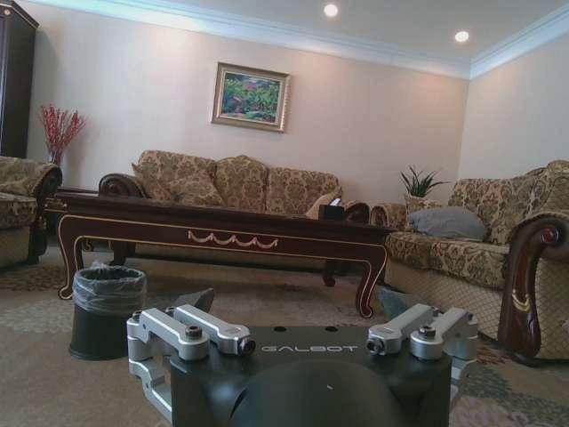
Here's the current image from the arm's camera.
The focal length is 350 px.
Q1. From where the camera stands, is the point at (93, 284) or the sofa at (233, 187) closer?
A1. The point at (93, 284).

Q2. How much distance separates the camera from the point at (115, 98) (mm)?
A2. Approximately 3575 mm.

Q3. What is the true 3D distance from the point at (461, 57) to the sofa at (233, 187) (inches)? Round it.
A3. Approximately 122 in.

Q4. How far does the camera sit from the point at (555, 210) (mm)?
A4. Approximately 1417 mm.

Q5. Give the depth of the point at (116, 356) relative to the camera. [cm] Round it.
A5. Approximately 115 cm.

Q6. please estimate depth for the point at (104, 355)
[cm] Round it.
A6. Approximately 113 cm.

